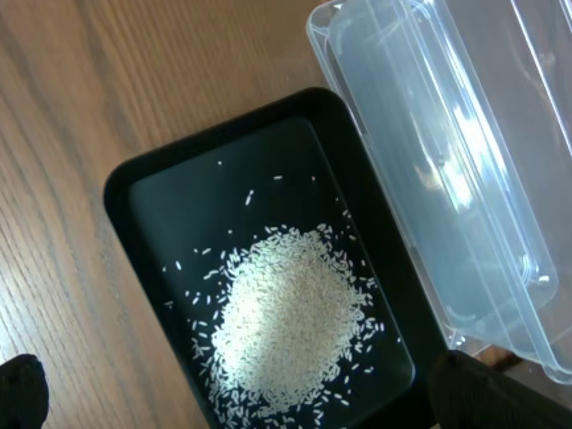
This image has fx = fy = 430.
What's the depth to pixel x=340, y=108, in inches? 12.6 in
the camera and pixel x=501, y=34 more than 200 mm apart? yes
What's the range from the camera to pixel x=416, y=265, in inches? 14.7 in
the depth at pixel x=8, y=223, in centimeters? 26.2 cm
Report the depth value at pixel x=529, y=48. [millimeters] 345 mm
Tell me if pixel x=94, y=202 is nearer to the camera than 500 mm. yes
